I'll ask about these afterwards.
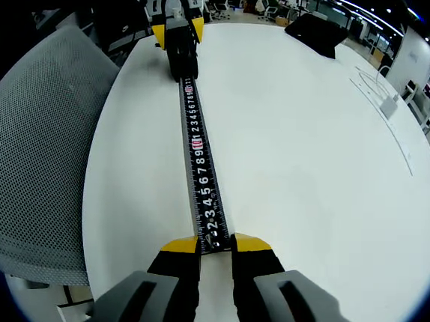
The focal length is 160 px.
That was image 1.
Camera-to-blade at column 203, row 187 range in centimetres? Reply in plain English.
From where the picture was taken, the blade at column 203, row 187 is about 14.1 centimetres away.
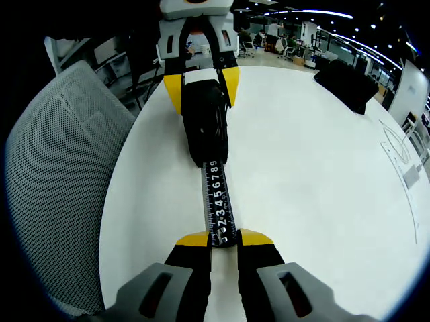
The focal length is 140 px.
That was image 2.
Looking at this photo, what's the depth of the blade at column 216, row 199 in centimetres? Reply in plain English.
The blade at column 216, row 199 is at a depth of 13.6 centimetres.
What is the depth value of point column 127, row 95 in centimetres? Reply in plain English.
Measured from the camera, point column 127, row 95 is 111.4 centimetres away.
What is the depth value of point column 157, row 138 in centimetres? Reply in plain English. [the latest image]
The camera sees point column 157, row 138 at a depth of 21.0 centimetres.
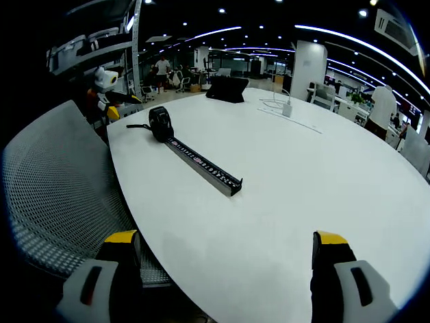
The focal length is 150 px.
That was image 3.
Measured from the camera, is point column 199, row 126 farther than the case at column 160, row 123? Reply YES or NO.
YES
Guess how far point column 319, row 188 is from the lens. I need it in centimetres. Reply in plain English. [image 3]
The camera sees point column 319, row 188 at a depth of 22.7 centimetres.
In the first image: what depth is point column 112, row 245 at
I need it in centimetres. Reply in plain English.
The camera is separated from point column 112, row 245 by 11.9 centimetres.
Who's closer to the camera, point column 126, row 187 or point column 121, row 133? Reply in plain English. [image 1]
Of the two, point column 126, row 187 and point column 121, row 133, the one nearest the camera is point column 126, row 187.
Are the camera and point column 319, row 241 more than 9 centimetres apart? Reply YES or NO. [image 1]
YES
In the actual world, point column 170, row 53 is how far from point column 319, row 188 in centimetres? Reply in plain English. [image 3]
The distance from point column 170, row 53 to point column 319, row 188 is 715.7 centimetres.
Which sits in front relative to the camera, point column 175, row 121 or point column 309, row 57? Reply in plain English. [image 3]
In the comparison between point column 175, row 121 and point column 309, row 57, the closer to the camera is point column 175, row 121.
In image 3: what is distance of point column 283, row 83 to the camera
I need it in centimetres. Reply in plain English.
Point column 283, row 83 appears at a camera distance of 458.9 centimetres.
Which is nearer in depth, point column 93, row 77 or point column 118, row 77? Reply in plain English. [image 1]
Out of point column 93, row 77 and point column 118, row 77, closest to the camera is point column 93, row 77.
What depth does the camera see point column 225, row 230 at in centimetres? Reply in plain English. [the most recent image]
The camera is separated from point column 225, row 230 by 17.8 centimetres.
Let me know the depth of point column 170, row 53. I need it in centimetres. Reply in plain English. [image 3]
The camera depth at point column 170, row 53 is 495.5 centimetres.
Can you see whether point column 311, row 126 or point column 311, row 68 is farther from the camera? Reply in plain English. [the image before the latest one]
Comparing how far point column 311, row 126 and point column 311, row 68 are from the camera, the farther is point column 311, row 68.
